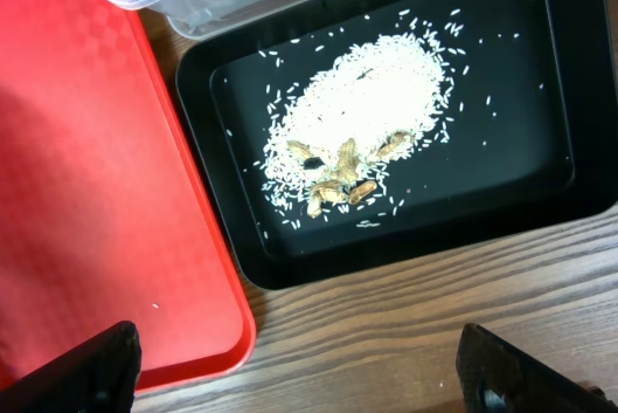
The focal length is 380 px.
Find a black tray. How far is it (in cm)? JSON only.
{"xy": [543, 178], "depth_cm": 28.2}
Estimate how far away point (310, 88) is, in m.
0.287
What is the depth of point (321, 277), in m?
0.299
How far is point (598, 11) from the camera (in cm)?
22.4
